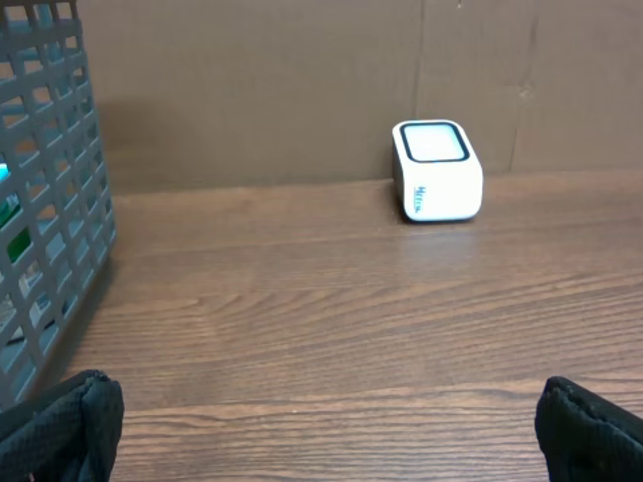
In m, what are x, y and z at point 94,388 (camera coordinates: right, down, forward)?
(-0.047, 0.031, 0.089)

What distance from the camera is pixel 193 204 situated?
0.577 metres

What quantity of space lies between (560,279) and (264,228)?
315 millimetres

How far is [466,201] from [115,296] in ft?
1.243

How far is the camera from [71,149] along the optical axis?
32.8 cm

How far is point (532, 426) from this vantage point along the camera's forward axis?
0.894 ft

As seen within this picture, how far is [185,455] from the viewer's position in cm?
26.5

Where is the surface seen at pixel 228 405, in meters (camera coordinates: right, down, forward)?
(-0.064, 0.112, 0.297)

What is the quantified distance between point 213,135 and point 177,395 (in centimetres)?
38.6

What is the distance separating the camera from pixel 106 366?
33.1 centimetres

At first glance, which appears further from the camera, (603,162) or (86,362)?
(603,162)

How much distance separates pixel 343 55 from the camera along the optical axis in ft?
1.801

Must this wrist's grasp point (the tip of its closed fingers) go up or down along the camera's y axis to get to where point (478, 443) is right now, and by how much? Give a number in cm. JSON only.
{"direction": "down", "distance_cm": 9.0}

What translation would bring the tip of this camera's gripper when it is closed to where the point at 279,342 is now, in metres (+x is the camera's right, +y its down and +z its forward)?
(-0.034, 0.047, 0.252)

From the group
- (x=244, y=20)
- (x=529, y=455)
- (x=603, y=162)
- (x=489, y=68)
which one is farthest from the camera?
(x=603, y=162)

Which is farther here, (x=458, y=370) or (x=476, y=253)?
(x=476, y=253)

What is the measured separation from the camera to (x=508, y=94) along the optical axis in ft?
1.900

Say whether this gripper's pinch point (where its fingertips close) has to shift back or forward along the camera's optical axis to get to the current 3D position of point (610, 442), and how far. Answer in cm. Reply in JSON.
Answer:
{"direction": "back", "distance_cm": 2.4}

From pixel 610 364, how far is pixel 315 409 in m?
0.217

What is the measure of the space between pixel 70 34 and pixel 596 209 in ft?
1.868

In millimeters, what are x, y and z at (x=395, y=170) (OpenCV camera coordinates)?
(93, -88, 544)

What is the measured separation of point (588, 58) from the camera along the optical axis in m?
0.560

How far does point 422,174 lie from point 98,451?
17.23 inches

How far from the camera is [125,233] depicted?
0.515 m

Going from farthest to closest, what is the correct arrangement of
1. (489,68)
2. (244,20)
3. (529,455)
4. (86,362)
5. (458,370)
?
(489,68) → (244,20) → (86,362) → (458,370) → (529,455)

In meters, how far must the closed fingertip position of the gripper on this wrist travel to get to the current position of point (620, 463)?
0.055

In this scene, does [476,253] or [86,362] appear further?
[476,253]
